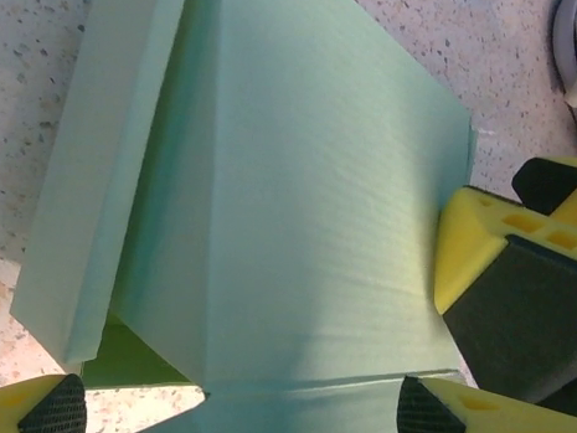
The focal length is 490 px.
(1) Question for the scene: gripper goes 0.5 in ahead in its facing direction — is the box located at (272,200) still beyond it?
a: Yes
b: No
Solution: a: Yes
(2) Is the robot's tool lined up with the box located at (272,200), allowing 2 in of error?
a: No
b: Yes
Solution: b: Yes
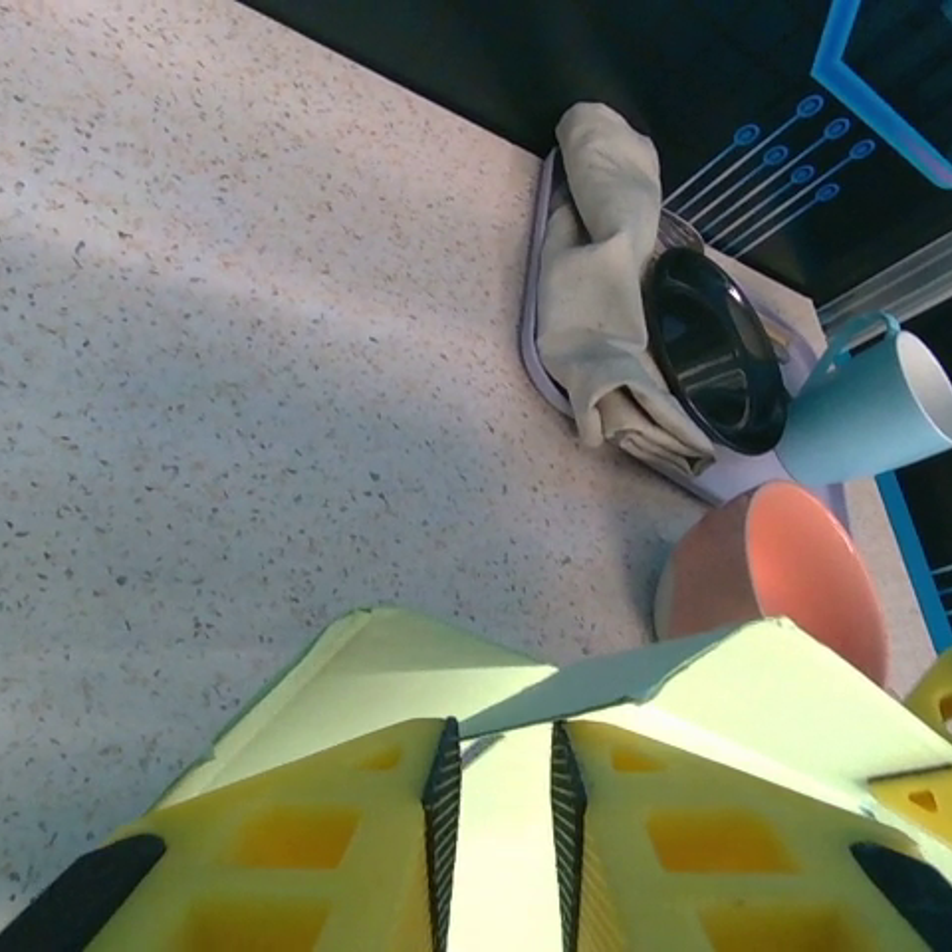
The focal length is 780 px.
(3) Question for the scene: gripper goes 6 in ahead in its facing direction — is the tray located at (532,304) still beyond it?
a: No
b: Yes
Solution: b: Yes
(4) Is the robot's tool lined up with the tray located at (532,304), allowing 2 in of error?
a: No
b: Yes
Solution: b: Yes
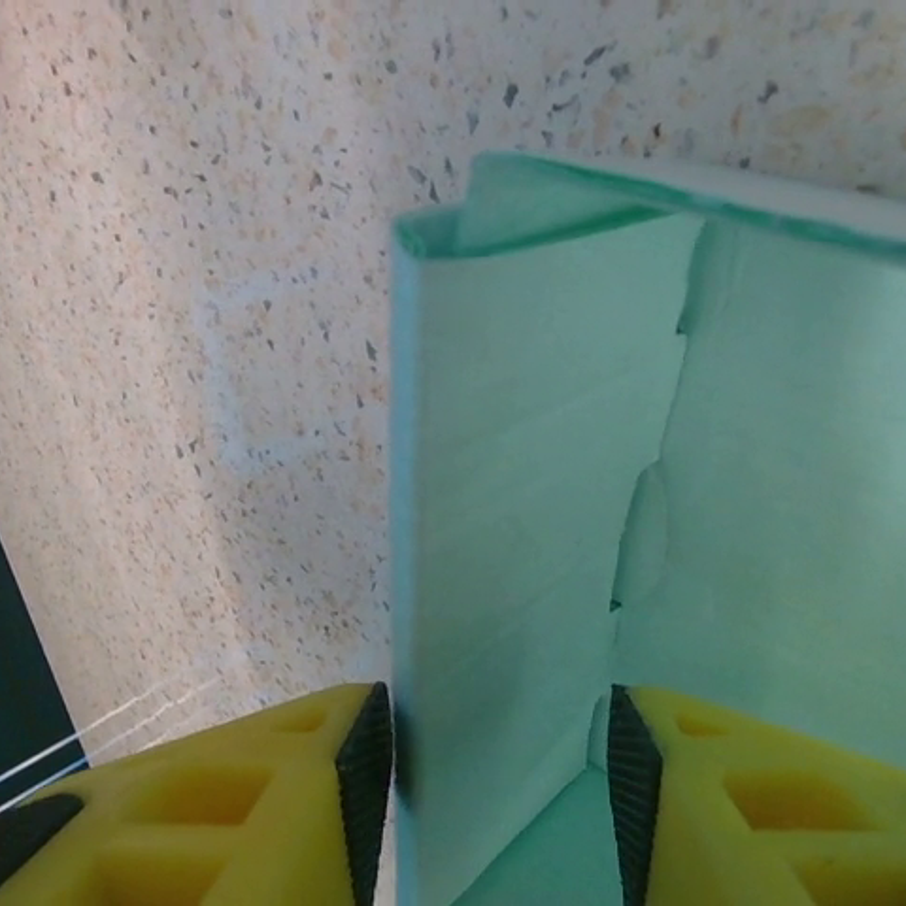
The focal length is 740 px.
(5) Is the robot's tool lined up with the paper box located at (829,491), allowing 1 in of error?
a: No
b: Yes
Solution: a: No
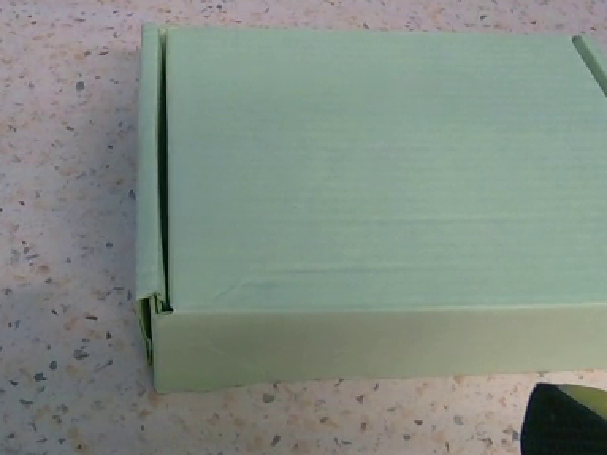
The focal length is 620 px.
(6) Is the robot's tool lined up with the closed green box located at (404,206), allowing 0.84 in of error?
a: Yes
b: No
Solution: b: No
